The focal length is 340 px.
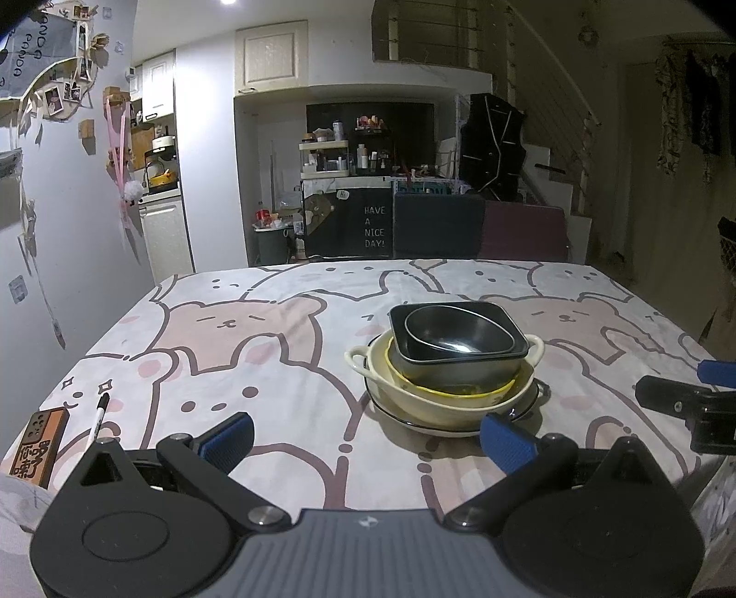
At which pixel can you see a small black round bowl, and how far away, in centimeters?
(459, 334), 37.4 centimeters

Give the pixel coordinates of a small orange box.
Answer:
[39, 441]

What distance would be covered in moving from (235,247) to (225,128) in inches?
32.79

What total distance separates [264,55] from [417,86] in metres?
0.988

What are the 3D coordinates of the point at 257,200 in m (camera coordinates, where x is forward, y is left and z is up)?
(2.341, 0.814, 1.008)

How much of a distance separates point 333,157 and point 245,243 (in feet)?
2.753

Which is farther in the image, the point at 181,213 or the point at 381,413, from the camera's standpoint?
the point at 181,213

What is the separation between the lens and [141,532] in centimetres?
4.6

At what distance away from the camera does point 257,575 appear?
43 mm

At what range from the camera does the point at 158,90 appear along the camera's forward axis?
1570mm

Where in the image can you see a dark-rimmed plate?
(520, 408)

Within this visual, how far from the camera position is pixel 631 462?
0.230ft

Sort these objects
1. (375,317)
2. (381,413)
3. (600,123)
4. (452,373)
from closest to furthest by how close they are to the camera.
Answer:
(452,373), (381,413), (375,317), (600,123)

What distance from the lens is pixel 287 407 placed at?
38.6cm

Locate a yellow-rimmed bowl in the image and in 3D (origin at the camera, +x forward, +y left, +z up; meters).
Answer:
[459, 390], at (0.317, -0.088, -0.052)

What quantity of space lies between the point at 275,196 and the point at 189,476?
269.5 centimetres

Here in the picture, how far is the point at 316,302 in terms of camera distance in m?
0.636

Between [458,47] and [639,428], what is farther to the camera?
[458,47]

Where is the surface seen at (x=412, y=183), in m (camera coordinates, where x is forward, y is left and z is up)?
(2.094, -0.298, 0.995)

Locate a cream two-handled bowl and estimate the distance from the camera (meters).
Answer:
(442,405), 0.309 meters

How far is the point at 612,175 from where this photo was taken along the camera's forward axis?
2.274 m

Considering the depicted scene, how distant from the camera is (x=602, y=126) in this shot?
6.593ft

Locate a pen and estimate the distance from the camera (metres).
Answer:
(99, 413), 0.343 metres
